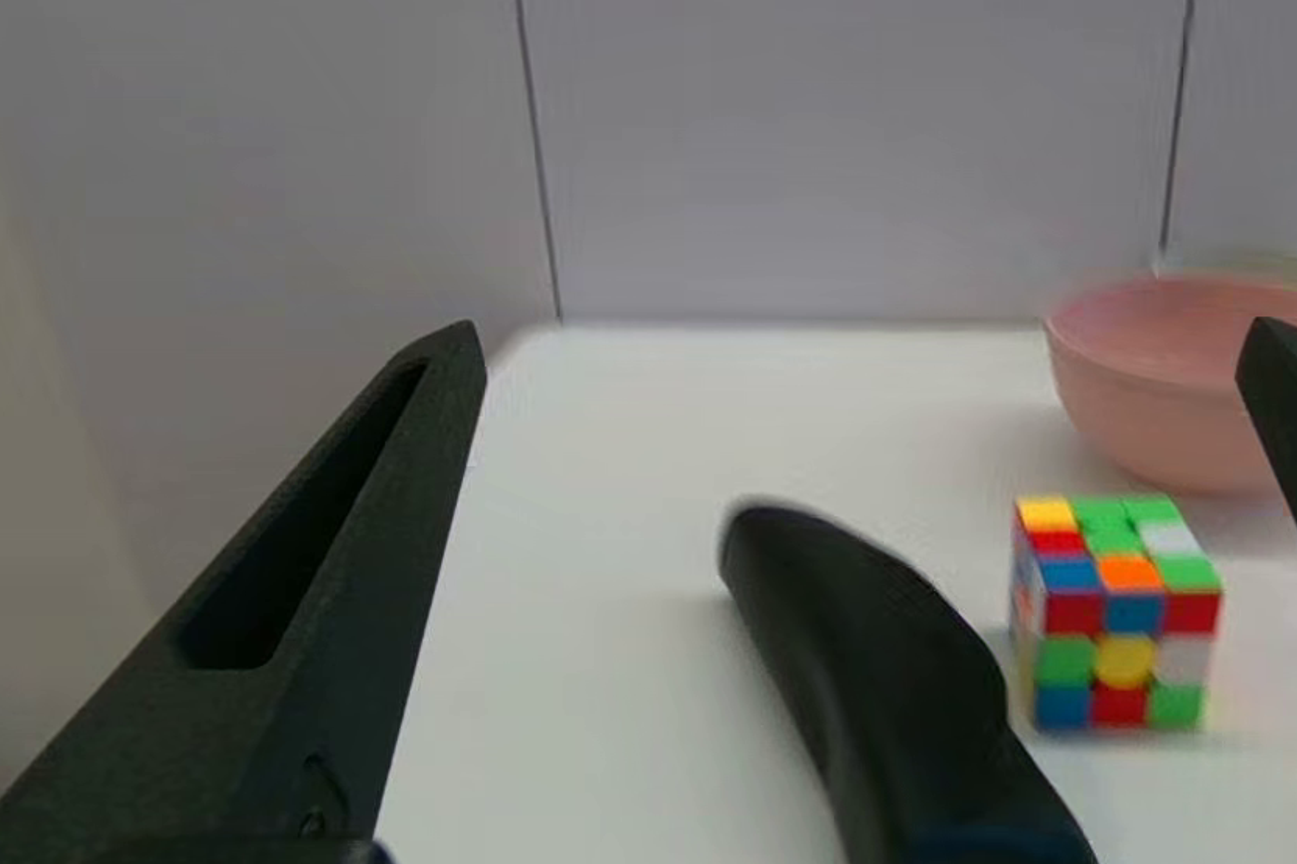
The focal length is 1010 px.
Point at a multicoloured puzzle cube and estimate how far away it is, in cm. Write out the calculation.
Position in the image: (1113, 571)
Opposite edges: (1117, 498), (1117, 727)
Apparent size = 727 − 498 = 229 px
Real size ≈ 7.5 cm
Depth = focal length × real size ÷ apparent size = 1010 × 7.5 ÷ 229 = 33.1 cm
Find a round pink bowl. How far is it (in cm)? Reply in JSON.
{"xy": [1148, 334], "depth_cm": 52.1}
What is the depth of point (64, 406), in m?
0.850
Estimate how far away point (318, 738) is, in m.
0.075
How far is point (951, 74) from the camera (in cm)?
60.3
